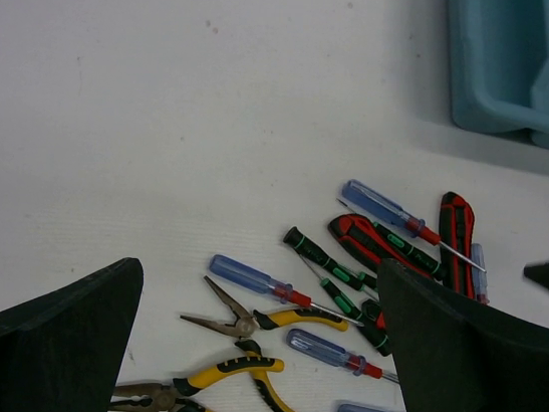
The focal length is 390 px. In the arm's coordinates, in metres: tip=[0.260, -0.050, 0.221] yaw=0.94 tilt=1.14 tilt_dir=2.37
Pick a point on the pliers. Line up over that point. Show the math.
Pliers: at (161, 398)
Going straight down, the gripper lands at: (198, 296)
Error right in the image: about -0.029 m
Error up in the image: about -0.084 m
Image right, in the arm's axes = (cos(yaw), sin(yaw)) = (cos(0.94), sin(0.94)) = (0.590, 0.808)
Image up, in the arm's axes = (-sin(yaw), cos(yaw)) = (-0.808, 0.590)
Move = error right * image right + error up * image up = -0.029 * (0.590, 0.808) + (-0.084) * (-0.808, 0.590) = (0.051, -0.073) m
New position = tip + move = (0.260, -0.050) + (0.051, -0.073) = (0.311, -0.123) m
Length of the move = sqrt(0.051^2 + (-0.073)^2) = 0.089 m
Lined up already (within 0.02 m)? 0.089 >= 0.02, so no
